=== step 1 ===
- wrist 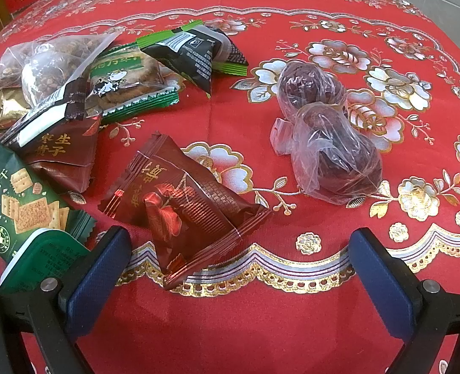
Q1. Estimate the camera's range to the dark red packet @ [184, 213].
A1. 9.1 cm

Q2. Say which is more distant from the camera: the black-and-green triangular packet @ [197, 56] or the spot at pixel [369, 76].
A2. the spot at pixel [369, 76]

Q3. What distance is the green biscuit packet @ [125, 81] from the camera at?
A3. 14.2 cm

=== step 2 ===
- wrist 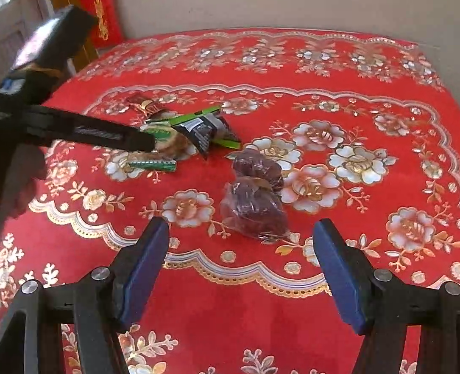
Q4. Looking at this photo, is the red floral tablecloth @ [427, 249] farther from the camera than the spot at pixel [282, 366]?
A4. yes

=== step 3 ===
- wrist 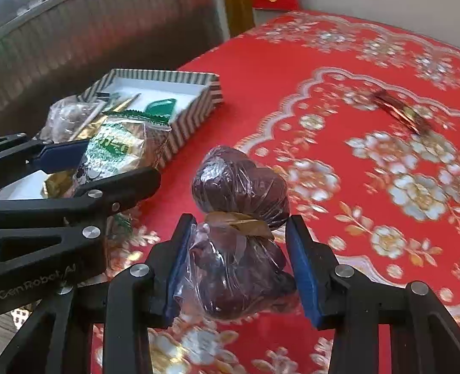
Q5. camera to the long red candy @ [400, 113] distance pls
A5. 24.5 cm

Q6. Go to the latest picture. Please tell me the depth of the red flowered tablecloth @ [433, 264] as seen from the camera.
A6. 15.2 cm

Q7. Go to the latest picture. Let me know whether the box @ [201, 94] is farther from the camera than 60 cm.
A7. no

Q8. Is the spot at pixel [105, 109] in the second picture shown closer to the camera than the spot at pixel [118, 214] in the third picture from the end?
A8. no

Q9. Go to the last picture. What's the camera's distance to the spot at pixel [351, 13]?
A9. 49.3 cm

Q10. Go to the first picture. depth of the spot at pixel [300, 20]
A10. 22.3 cm

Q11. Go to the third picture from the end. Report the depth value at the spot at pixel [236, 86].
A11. 16.9 cm

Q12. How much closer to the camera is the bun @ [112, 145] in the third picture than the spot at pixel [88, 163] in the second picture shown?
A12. 15.7 cm

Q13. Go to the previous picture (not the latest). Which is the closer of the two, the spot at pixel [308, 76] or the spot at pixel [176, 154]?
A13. the spot at pixel [176, 154]

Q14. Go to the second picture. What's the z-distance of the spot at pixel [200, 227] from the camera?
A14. 22.3 cm

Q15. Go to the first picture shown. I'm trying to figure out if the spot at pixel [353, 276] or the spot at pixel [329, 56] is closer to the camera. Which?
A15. the spot at pixel [353, 276]

